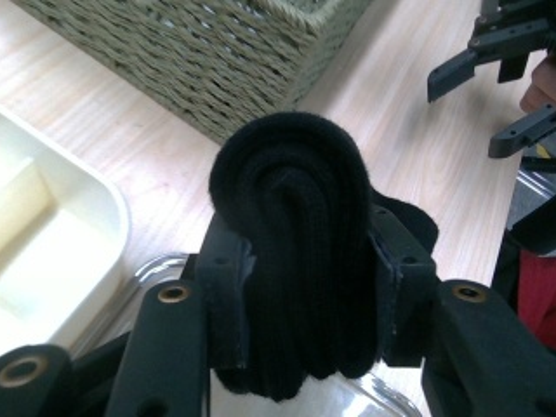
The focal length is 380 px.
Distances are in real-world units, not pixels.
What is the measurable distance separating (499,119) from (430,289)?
36.6cm

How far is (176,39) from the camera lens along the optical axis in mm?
205

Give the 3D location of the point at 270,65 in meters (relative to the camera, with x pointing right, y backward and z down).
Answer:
(-0.004, -0.186, -0.071)

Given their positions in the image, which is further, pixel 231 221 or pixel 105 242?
pixel 105 242

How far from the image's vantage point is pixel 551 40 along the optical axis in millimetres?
265

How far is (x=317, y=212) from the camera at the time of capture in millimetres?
78

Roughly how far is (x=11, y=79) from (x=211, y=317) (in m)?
0.24

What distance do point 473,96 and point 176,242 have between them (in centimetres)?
31.8

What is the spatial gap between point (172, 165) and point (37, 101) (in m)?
0.09

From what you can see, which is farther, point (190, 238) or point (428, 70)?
point (428, 70)

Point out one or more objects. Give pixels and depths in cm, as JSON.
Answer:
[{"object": "rolled black sock", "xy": [296, 252], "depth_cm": 8.1}]

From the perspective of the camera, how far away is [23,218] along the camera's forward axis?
19.0 centimetres

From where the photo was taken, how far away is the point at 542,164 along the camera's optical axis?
4.180 ft

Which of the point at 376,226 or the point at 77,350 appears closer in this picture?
the point at 376,226

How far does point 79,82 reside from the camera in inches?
9.59

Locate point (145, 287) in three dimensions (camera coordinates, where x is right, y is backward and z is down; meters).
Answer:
(-0.074, -0.207, 0.044)

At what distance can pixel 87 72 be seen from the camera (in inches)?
9.77

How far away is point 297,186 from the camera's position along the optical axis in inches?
3.00
